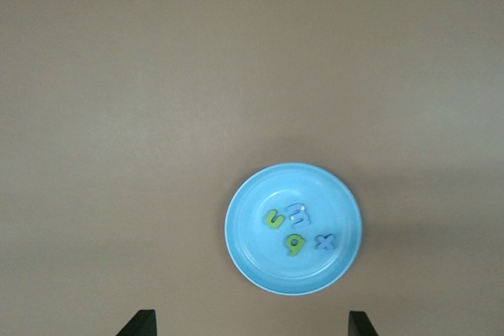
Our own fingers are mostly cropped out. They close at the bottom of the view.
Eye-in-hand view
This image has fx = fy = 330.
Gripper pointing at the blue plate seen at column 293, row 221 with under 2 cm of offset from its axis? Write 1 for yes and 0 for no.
0
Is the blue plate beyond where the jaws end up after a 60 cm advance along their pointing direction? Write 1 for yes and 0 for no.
0
